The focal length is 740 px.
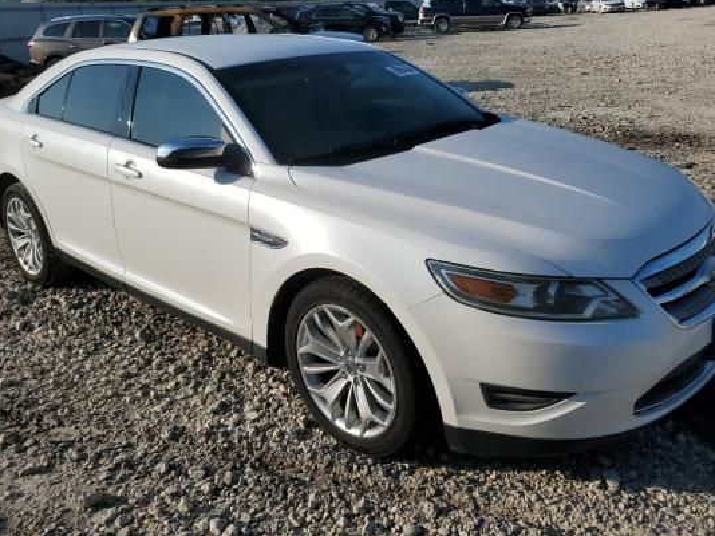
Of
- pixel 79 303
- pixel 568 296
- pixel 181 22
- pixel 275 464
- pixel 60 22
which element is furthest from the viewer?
pixel 60 22

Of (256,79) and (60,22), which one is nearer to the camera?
(256,79)

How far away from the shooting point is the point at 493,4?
131 ft

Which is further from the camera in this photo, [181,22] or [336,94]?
[181,22]

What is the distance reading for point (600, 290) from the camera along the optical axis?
259 centimetres

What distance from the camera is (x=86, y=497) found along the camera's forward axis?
296 centimetres

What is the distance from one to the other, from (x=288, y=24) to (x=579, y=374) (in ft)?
46.3

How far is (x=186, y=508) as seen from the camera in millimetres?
2876

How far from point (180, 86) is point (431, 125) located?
51.9 inches

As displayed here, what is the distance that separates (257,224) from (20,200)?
257 centimetres

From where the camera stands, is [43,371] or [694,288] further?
[43,371]

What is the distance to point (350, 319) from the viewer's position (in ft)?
9.74

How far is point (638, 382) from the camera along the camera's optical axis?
2.61 m

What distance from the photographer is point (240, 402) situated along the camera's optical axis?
3.62 metres

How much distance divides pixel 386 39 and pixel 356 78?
3101 cm

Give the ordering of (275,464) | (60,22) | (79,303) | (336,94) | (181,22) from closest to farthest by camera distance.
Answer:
(275,464)
(336,94)
(79,303)
(181,22)
(60,22)

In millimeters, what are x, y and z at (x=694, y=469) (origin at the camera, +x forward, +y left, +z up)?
(2999, -1344, -804)

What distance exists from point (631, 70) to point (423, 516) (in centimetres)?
1531

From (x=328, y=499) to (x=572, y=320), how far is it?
117cm

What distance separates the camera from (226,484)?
9.93ft

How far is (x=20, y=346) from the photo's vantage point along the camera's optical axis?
4.32 metres

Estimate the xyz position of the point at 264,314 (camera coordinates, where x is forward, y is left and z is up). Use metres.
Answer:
(3.31, 0.41, -0.21)

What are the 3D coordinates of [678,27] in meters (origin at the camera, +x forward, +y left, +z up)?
(31.19, -13.52, 10.14)
